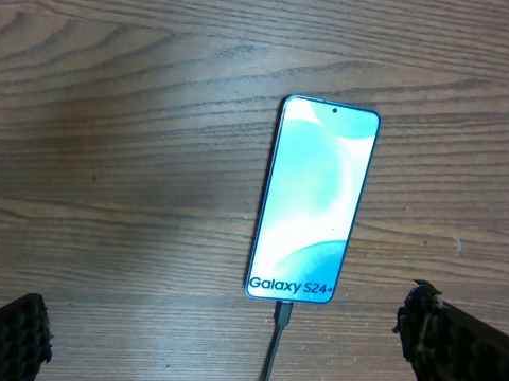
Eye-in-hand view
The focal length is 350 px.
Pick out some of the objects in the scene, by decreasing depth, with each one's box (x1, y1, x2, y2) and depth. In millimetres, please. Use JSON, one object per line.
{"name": "black charging cable", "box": [262, 302, 293, 381], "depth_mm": 285}
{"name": "blue smartphone", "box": [245, 95, 381, 303], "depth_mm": 252}

